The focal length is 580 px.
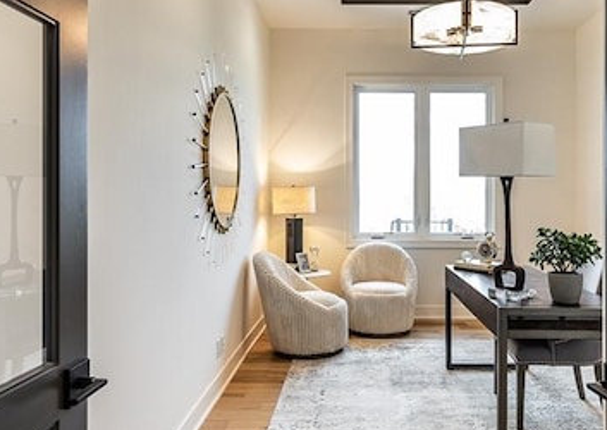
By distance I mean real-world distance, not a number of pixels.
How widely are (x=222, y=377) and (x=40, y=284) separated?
107 inches

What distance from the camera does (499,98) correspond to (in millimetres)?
5760

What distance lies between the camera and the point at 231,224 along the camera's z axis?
4002 mm

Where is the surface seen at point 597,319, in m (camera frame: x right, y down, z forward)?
(1.33, 0.47, 2.52)

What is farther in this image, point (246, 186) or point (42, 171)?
point (246, 186)

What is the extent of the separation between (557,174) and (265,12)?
329cm

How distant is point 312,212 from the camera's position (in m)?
5.64

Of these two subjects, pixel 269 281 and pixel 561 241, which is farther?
pixel 269 281

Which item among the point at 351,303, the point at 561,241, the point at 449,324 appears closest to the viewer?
the point at 561,241

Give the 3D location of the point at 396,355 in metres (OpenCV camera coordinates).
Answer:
(0.74, 1.10, 4.52)

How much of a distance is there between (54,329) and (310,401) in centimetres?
253

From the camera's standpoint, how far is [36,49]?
1.16m

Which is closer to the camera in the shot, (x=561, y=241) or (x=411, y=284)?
(x=561, y=241)

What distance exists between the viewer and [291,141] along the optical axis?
5971 mm

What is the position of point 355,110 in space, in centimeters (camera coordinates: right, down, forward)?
(55, -108, 597)

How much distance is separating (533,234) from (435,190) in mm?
1112

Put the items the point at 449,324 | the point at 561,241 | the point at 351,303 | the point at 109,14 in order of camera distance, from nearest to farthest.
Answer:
the point at 109,14, the point at 561,241, the point at 449,324, the point at 351,303

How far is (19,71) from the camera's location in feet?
3.70

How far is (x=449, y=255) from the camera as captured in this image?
19.2 feet

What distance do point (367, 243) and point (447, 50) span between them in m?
2.30

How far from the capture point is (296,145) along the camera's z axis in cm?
597

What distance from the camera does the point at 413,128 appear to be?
5949 mm

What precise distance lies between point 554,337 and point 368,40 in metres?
4.08
